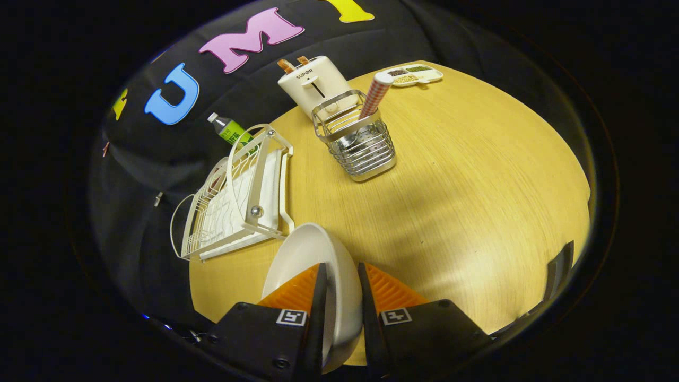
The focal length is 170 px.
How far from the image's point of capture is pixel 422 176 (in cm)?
19.0

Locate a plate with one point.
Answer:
(313, 254)

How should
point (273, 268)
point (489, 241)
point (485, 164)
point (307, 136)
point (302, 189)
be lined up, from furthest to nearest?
1. point (307, 136)
2. point (302, 189)
3. point (273, 268)
4. point (485, 164)
5. point (489, 241)

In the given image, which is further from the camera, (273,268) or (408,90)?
(408,90)

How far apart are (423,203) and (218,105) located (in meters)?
0.807

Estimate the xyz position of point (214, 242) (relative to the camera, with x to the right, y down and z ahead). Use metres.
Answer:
(-0.231, 0.091, 0.236)

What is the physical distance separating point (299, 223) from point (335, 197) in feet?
0.237

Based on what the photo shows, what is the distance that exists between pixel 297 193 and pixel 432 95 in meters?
0.343

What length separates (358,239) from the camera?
19.3 centimetres

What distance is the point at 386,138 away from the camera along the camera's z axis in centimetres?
17.6

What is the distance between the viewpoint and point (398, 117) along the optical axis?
0.264m

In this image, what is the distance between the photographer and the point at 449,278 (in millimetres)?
123

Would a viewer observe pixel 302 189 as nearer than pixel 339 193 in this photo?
No

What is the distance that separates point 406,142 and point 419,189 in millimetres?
90

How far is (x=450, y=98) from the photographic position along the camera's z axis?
23.2cm

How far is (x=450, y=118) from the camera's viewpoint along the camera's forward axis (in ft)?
0.697

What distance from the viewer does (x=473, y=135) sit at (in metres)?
0.179

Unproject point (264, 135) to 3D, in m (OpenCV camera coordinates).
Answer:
(-0.162, -0.147, 0.306)
